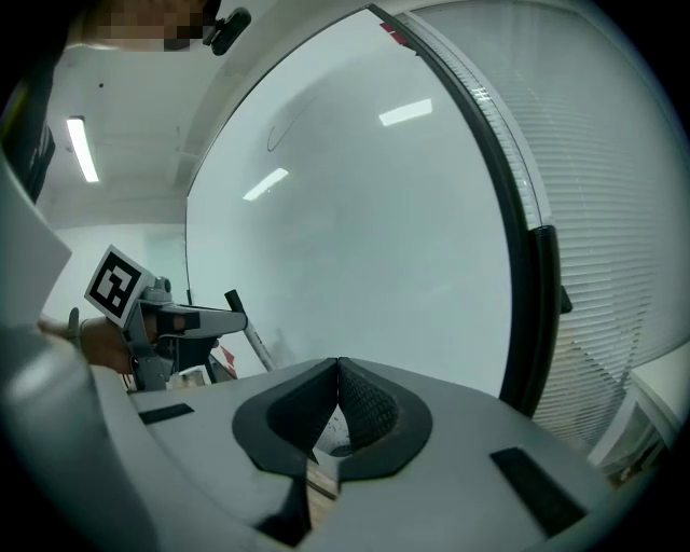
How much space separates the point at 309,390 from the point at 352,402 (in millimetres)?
27

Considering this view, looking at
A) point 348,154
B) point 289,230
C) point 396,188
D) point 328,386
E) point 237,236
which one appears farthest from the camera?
point 237,236

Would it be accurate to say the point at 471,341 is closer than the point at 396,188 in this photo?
Yes

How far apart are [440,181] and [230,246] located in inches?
16.04

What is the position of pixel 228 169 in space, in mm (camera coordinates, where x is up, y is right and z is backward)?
(281, -308, -329)

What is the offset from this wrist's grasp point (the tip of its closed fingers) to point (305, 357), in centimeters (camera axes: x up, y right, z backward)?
(-6.6, -5.1, -11.5)

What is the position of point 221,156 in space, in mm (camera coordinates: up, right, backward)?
(369, -380, -362)

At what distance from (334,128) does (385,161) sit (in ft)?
0.300

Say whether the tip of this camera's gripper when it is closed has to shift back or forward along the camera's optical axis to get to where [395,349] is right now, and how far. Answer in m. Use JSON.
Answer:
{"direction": "forward", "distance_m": 0.044}

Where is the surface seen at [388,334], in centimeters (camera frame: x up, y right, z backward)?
(-5.8, 4.3, -15.3)

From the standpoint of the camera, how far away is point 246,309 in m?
0.310

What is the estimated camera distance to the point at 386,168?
5.45 inches

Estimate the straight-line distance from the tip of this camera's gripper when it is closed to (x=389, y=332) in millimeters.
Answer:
69

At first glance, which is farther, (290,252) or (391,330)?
(290,252)

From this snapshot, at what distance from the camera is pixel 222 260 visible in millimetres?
363

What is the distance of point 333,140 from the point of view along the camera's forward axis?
0.164m

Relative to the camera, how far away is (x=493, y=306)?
0.103m

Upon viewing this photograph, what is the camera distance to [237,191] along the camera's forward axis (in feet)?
0.974

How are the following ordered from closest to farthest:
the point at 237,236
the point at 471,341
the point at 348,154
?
1. the point at 471,341
2. the point at 348,154
3. the point at 237,236

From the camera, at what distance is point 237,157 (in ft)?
0.978

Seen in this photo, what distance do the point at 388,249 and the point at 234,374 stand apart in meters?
0.615

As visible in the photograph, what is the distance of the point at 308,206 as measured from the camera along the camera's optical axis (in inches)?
7.58

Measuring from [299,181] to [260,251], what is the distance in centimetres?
13.4

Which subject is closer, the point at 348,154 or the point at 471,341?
the point at 471,341

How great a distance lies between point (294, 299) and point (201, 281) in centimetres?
58.6

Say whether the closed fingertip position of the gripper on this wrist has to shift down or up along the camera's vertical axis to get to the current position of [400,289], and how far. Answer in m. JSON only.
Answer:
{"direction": "up", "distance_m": 0.041}

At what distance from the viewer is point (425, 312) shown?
13.4 cm
